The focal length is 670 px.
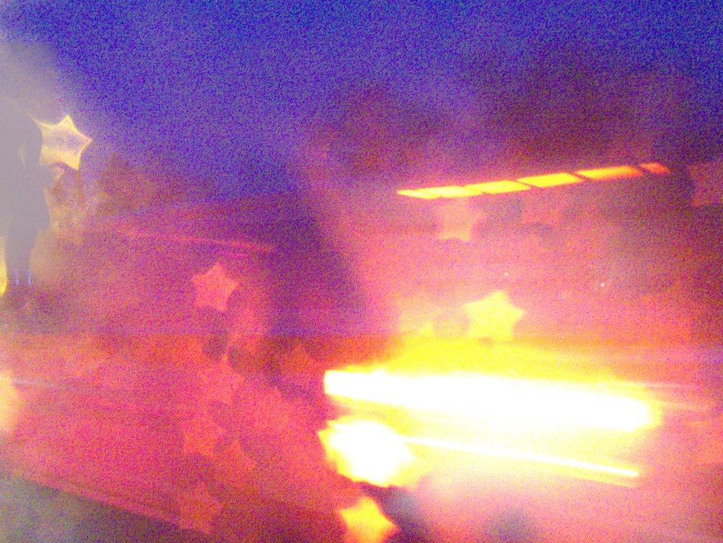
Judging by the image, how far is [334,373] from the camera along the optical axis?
2741 millimetres

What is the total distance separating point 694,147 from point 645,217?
0.84 feet

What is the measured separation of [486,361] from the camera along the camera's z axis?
2.41 metres

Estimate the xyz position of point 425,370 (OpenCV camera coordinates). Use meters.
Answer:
(0.23, 0.35, 2.52)

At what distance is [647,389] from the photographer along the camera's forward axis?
213 centimetres

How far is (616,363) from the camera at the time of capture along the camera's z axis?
2199 mm

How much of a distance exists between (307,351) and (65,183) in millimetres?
74057

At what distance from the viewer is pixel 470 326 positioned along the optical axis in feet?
8.08

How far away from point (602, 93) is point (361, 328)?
1.17 m

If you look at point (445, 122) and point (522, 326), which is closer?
point (522, 326)

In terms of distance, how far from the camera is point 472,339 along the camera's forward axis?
244cm

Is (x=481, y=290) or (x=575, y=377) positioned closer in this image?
(x=575, y=377)

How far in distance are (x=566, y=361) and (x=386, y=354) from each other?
648 mm

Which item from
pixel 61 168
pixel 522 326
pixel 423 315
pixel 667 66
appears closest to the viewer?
pixel 667 66

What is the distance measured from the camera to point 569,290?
230cm

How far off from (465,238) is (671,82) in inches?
31.1

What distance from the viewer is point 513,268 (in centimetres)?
245

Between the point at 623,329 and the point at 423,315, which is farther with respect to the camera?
the point at 423,315

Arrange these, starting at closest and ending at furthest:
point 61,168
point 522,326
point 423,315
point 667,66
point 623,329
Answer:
point 667,66 → point 623,329 → point 522,326 → point 423,315 → point 61,168

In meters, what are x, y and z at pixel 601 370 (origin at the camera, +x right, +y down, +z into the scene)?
(0.74, 0.30, 2.21)

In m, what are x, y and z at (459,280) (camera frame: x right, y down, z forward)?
(0.35, 0.03, 2.51)

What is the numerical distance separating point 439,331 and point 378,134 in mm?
813

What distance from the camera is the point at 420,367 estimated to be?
99.3 inches
